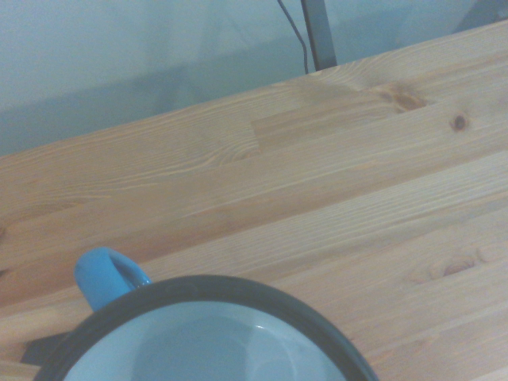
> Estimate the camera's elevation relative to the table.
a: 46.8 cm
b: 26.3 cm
a
